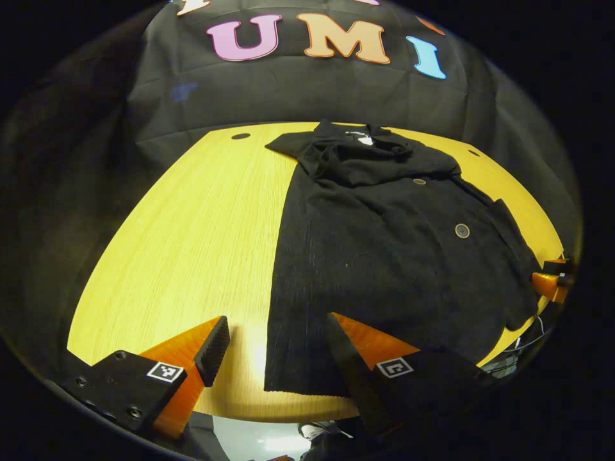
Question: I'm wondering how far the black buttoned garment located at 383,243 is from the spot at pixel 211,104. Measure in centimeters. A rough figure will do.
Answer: About 82 centimeters

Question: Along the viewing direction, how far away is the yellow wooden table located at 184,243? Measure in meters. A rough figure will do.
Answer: About 0.20 meters

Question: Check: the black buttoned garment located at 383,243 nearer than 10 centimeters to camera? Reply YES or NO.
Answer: NO

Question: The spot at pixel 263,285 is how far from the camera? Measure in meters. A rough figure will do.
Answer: About 0.17 meters

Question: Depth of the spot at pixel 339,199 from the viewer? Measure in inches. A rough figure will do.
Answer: About 10 inches

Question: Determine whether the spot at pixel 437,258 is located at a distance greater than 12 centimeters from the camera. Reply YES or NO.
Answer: YES

